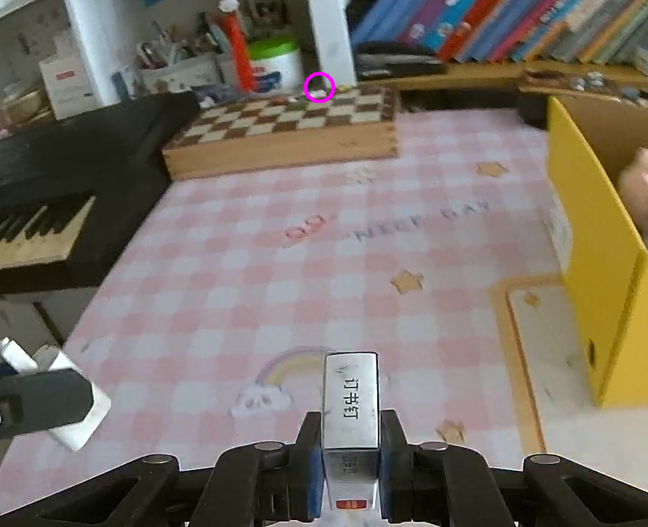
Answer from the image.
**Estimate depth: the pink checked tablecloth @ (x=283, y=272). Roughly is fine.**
It's about 42 cm away.

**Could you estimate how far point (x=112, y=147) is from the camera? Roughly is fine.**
Maybe 63 cm.

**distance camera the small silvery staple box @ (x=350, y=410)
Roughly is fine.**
Maybe 12 cm.

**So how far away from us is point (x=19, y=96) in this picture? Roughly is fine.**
Depth: 86 cm.

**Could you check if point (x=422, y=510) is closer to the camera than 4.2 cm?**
No

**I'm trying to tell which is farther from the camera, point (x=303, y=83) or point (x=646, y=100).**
Farther: point (x=303, y=83)

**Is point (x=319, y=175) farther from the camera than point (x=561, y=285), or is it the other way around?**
The farther one is point (x=319, y=175).

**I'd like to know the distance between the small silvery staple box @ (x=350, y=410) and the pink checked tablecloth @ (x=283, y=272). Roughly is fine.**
My estimate is 31 cm.

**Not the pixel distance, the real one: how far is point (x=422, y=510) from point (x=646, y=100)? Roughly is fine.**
My estimate is 73 cm.

